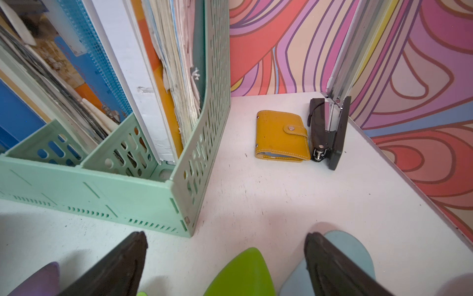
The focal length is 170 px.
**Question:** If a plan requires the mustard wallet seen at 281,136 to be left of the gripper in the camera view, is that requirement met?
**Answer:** No.

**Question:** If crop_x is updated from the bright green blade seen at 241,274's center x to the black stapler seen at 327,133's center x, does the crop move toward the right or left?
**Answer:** Right.

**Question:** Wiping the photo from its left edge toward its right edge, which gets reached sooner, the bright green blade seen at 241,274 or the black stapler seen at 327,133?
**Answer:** The bright green blade.

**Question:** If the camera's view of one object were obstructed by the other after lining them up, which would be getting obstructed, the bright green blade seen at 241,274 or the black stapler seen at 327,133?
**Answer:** The black stapler.

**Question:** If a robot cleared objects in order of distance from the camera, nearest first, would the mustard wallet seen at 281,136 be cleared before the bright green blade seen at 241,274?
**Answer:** No.

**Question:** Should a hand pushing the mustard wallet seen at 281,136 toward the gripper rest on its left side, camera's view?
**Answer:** No.

